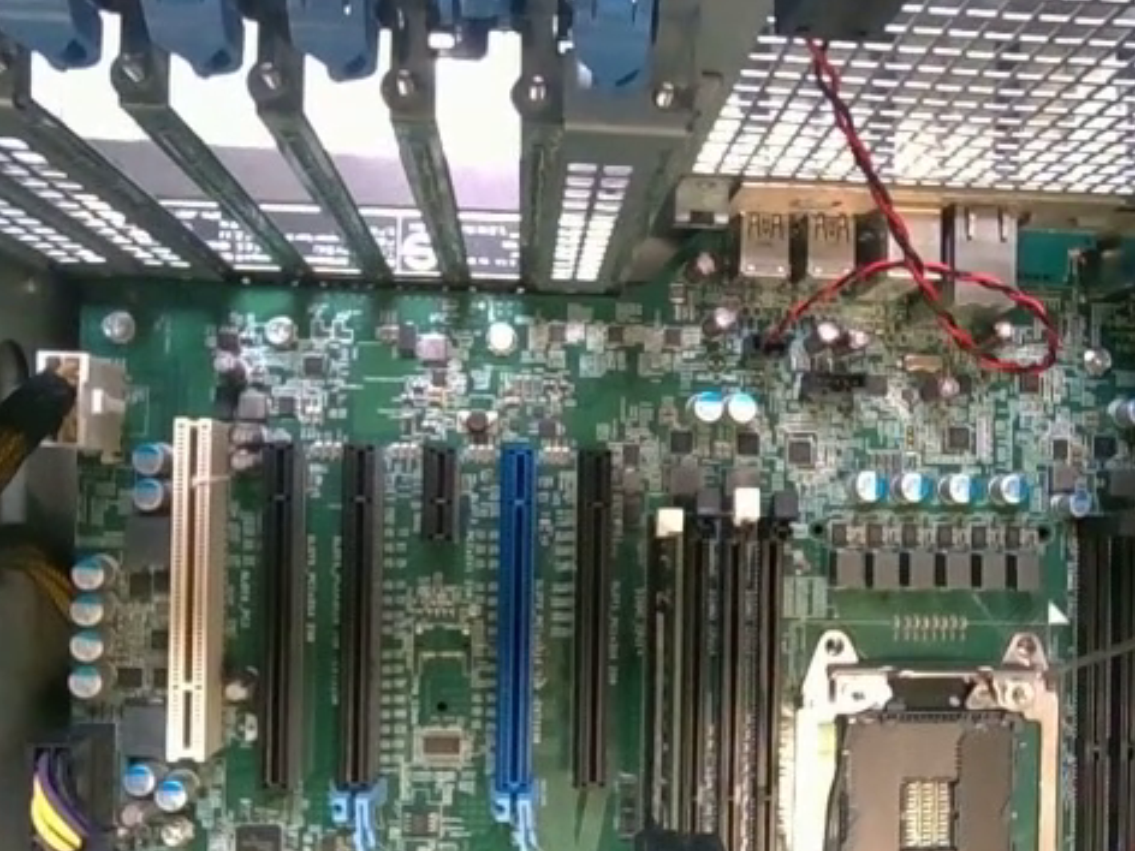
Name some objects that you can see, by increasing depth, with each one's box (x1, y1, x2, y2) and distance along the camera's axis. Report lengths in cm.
- white PCI slot: [166, 418, 228, 762], 23.5 cm
- black RAM slot: [257, 445, 303, 788], 24.1 cm
- black PCIe slot: [337, 445, 385, 788], 24.5 cm
- black RAM slot: [421, 445, 459, 543], 24.7 cm
- black RAM slot: [572, 450, 616, 788], 24.9 cm
- black PCIe slot: [644, 534, 693, 829], 25.7 cm

